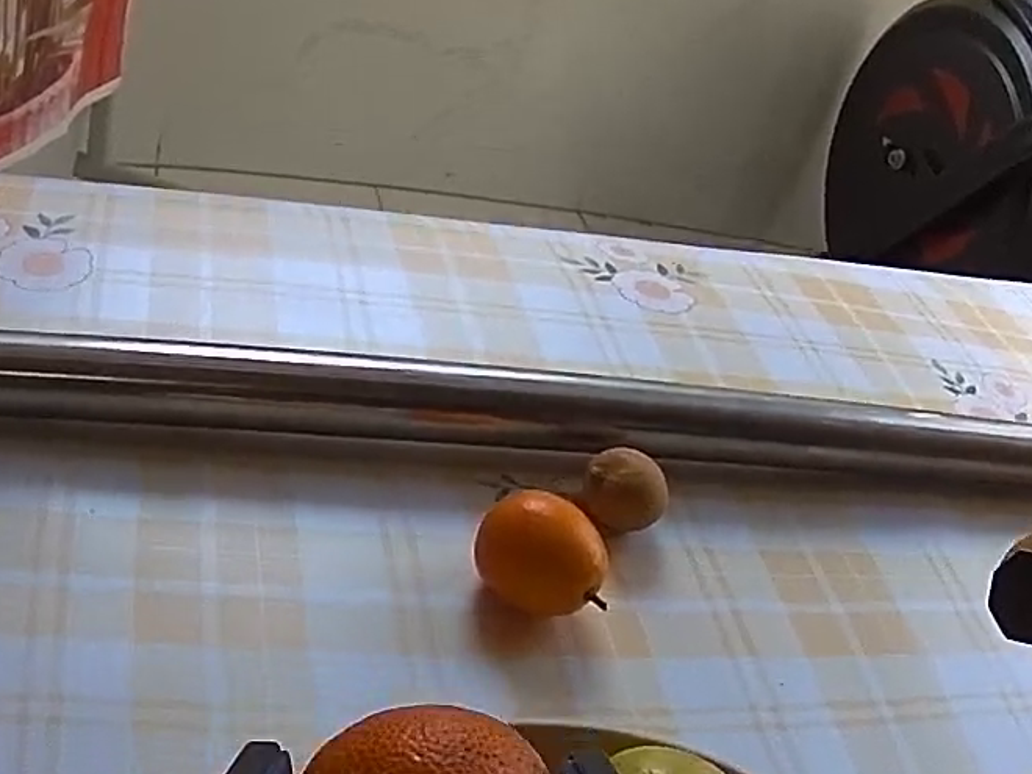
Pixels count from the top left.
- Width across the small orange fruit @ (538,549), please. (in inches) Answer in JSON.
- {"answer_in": 1.5}
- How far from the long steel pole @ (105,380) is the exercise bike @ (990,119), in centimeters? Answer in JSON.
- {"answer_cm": 116.7}
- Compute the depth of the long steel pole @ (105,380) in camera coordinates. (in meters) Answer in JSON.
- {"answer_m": 0.357}
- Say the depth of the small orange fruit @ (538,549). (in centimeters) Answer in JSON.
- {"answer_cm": 33.5}
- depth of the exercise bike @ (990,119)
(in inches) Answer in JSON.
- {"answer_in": 45.9}
